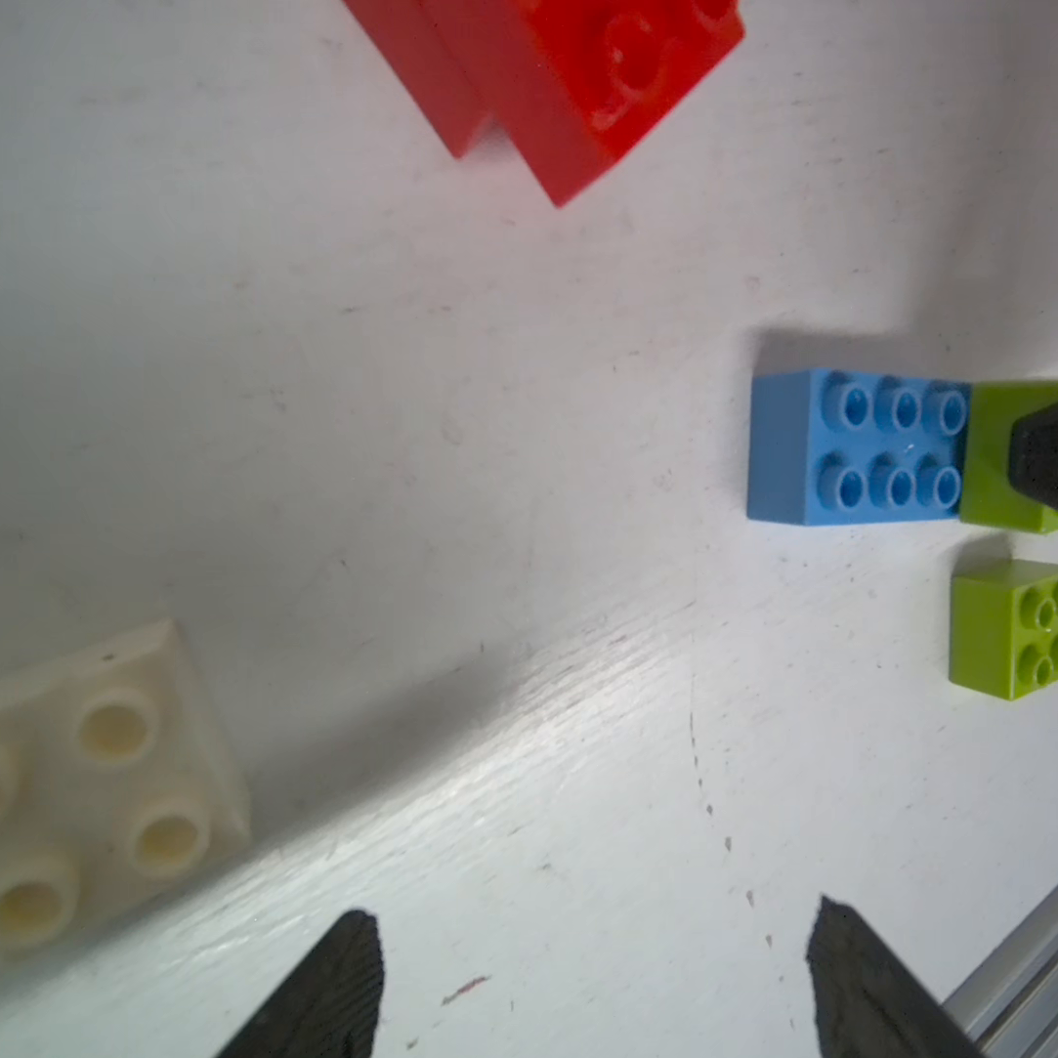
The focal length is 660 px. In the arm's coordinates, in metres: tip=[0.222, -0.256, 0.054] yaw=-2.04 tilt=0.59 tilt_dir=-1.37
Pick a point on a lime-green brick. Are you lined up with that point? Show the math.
Lime-green brick: at (1019, 605)
Where the gripper would land: (500, 806)
Gap right in the image ≈ 0.148 m
Gap up in the image ≈ 0.030 m
Image right, in the arm's axes = (cos(yaw), sin(yaw)) = (cos(-2.04), sin(-2.04)) = (-0.452, -0.892)
Image up, in the arm's axes = (-sin(yaw), cos(yaw)) = (0.892, -0.452)
Move = gap right * image right + gap up * image up = 0.148 * (-0.452, -0.892) + 0.030 * (0.892, -0.452) = (-0.040, -0.146) m
Target = tip + move = (0.222, -0.256) + (-0.040, -0.146) = (0.182, -0.402) m
Length of the move = sqrt((-0.040)^2 + (-0.146)^2) = 0.151 m
Lined up (within 0.02 m)? 0.151 >= 0.02, so no
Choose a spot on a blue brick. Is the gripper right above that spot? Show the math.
Blue brick: at (857, 442)
Where the gripper would land: (500, 806)
Gap right in the image ≈ 0.077 m
Gap up in the image ≈ 0.071 m
Image right, in the arm's axes = (cos(yaw), sin(yaw)) = (cos(-2.04), sin(-2.04)) = (-0.452, -0.892)
Image up, in the arm's axes = (-sin(yaw), cos(yaw)) = (0.892, -0.452)
Move = gap right * image right + gap up * image up = 0.077 * (-0.452, -0.892) + 0.071 * (0.892, -0.452) = (0.029, -0.101) m
Target = tip + move = (0.222, -0.256) + (0.029, -0.101) = (0.251, -0.357) m
Length of the move = sqrt(0.029^2 + (-0.101)^2) = 0.105 m
Lined up (within 0.02 m)? 0.105 >= 0.02, so no
